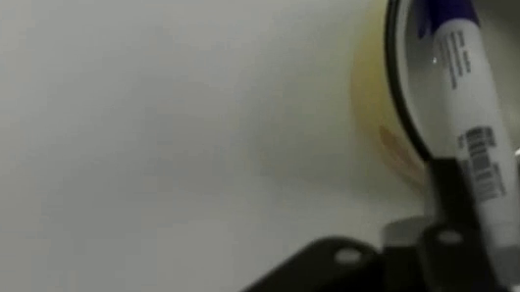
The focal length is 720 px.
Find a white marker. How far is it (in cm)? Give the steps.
Position in the image: (476, 124)
Edges: (453, 136), (502, 122)
Span in the image = √((502 − 453)² + (136 − 122)²) = 51 px
Real span ≈ 1.2 cm
Distance from the camera = focal length × real span / span in the image = 720 × 1.2 / 51 = 16.9 cm
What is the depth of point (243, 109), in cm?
25.0
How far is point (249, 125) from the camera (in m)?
0.250
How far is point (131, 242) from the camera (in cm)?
24.3
